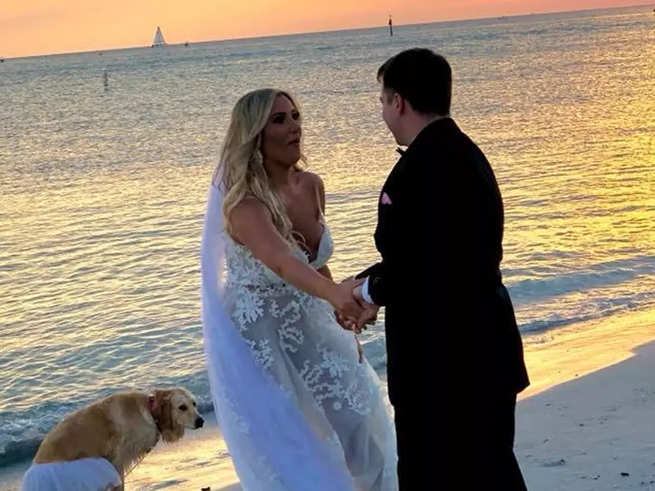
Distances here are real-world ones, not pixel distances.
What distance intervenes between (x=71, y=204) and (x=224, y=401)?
15.5 meters

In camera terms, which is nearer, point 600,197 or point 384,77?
point 384,77

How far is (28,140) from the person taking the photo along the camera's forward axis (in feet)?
111

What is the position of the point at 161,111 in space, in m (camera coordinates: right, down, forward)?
(-7.80, -6.28, 43.93)

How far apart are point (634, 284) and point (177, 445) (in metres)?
6.27

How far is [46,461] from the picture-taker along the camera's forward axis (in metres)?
4.34

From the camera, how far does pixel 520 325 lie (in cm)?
971

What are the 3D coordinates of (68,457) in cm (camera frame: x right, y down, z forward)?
(-121, 99, 436)

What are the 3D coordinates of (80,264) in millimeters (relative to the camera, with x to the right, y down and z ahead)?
(-3462, 264, 13135)

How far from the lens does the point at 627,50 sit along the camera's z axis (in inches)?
2712

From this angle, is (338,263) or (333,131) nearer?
(338,263)

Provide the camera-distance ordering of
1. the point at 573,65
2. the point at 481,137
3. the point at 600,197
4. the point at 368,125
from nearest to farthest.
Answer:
the point at 600,197 → the point at 481,137 → the point at 368,125 → the point at 573,65

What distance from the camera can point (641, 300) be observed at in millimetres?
10272

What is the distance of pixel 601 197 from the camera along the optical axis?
52.0ft

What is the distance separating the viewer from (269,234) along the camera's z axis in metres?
3.73

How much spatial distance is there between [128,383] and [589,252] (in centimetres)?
659

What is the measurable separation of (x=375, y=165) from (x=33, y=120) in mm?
26151

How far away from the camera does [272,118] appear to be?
12.6 ft

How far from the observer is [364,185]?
18.6 m

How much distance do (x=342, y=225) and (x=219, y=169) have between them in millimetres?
10503

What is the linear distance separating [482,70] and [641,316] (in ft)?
163

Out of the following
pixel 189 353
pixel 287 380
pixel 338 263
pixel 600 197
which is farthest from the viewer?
pixel 600 197

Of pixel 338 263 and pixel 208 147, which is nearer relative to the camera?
pixel 338 263
